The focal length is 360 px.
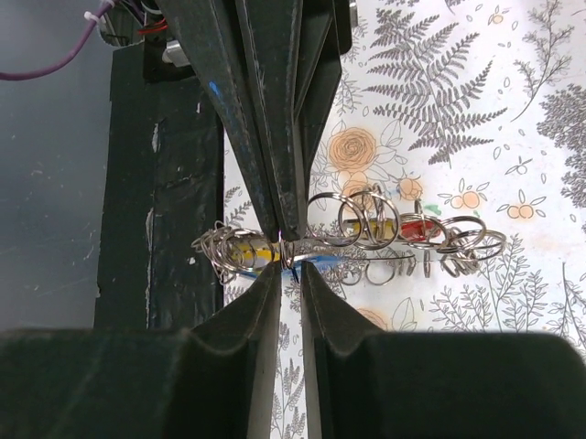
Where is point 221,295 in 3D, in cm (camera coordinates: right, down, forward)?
(-6.0, 6.0, 29.7)

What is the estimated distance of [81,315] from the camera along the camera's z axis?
323mm

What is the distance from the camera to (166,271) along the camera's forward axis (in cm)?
31.4

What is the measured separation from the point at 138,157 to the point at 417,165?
0.847ft

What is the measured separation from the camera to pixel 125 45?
0.392 m

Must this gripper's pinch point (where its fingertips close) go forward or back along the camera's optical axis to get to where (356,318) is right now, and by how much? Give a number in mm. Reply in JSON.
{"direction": "back", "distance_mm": 62}

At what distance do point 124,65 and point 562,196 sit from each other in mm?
423

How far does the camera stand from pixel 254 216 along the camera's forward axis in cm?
30.2

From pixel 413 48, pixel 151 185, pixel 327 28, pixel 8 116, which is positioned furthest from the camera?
pixel 8 116

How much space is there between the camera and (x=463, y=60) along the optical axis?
0.949 ft

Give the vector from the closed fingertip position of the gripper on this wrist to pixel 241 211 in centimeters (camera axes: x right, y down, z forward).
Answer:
(-4.3, -2.9, 15.8)

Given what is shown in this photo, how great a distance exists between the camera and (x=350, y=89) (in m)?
0.309

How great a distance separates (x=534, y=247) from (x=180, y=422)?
0.272 m

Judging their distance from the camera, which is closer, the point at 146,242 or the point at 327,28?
the point at 327,28

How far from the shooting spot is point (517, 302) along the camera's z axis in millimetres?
239

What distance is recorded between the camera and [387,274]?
265mm

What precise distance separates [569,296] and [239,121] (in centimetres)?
24.7

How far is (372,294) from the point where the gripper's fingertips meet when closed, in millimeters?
134

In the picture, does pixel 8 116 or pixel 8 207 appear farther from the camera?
pixel 8 116

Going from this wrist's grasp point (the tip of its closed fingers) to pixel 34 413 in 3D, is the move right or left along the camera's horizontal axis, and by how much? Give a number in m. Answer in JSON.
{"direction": "left", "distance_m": 0.020}

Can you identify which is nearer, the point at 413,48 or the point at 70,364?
the point at 70,364

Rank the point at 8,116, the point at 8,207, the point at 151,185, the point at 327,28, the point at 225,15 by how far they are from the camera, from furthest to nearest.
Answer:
1. the point at 8,116
2. the point at 8,207
3. the point at 151,185
4. the point at 327,28
5. the point at 225,15

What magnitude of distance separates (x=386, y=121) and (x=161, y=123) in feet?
0.708

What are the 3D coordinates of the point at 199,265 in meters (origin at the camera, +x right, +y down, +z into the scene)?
(-0.081, 0.036, 0.308)

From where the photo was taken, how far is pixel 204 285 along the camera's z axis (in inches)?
11.90

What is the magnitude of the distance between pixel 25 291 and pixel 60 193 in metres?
0.101

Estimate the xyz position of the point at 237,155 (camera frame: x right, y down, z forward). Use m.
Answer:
(-0.017, -0.020, 0.107)
